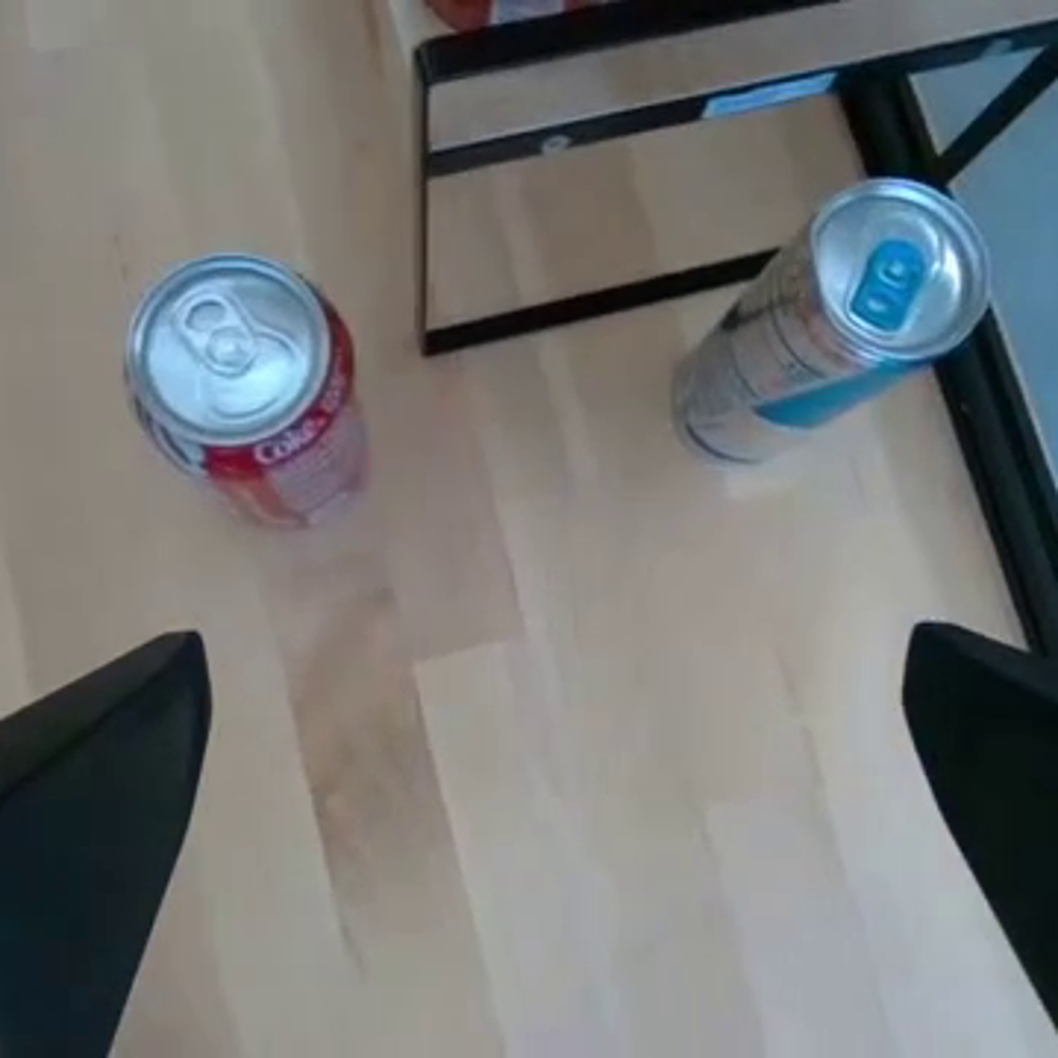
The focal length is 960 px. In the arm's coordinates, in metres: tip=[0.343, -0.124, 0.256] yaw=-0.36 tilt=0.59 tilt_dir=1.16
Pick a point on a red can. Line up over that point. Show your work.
Red can: pixel (242, 374)
Spot straight below the gripper: (476, 737)
Gap right in the picture ≈ -0.067 m
Gap up in the picture ≈ 0.093 m
Picture right, in the arm's axes = (cos(yaw), sin(yaw)) = (cos(-0.36), sin(-0.36)) = (0.936, -0.352)
Picture up, in the arm's axes = (-sin(yaw), cos(yaw)) = (0.352, 0.936)
Move = gap right × picture right + gap up × picture up = -0.067 × (0.936, -0.352) + 0.093 × (0.352, 0.936) = (-0.030, 0.111) m
New position = tip + move = (0.343, -0.124) + (-0.030, 0.111) = (0.313, -0.013) m
Length of the move = √((-0.030)² + 0.111²) = 0.115 m
Lined up before the move (within 0.02 m)? 0.115 ≥ 0.02, so no
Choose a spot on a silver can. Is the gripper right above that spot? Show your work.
Silver can: pixel (841, 312)
Spot straight below the gripper: (476, 737)
Gap right in the picture ≈ 0.094 m
Gap up in the picture ≈ 0.110 m
Picture right, in the arm's axes = (cos(yaw), sin(yaw)) = (cos(-0.36), sin(-0.36)) = (0.936, -0.352)
Picture up, in the arm's axes = (-sin(yaw), cos(yaw)) = (0.352, 0.936)
Move = gap right × picture right + gap up × picture up = 0.094 × (0.936, -0.352) + 0.110 × (0.352, 0.936) = (0.127, 0.070) m
New position = tip + move = (0.343, -0.124) + (0.127, 0.070) = (0.470, -0.054) m
Length of the move = √(0.127² + 0.070²) = 0.145 m
Lined up (within 0.02 m)? 0.145 ≥ 0.02, so no
